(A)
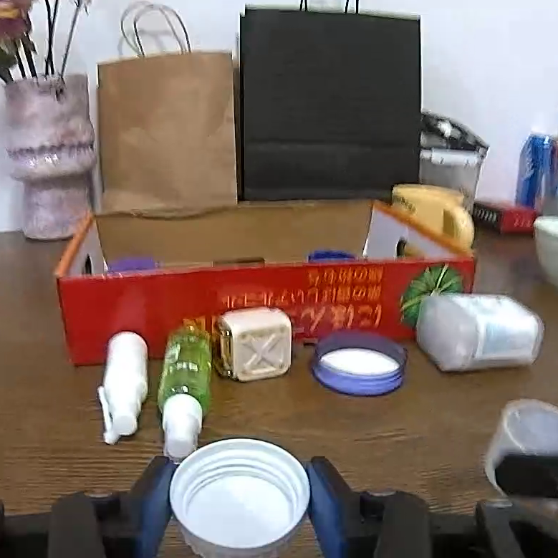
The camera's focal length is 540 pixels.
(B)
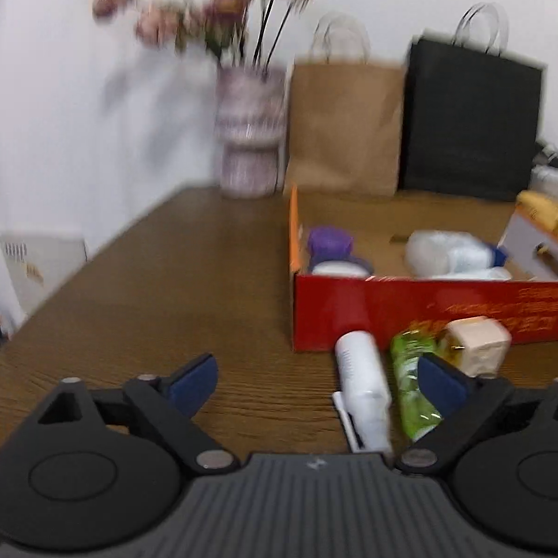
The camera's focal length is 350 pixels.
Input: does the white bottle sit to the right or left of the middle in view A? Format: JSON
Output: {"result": "left"}
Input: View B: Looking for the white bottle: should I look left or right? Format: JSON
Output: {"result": "right"}
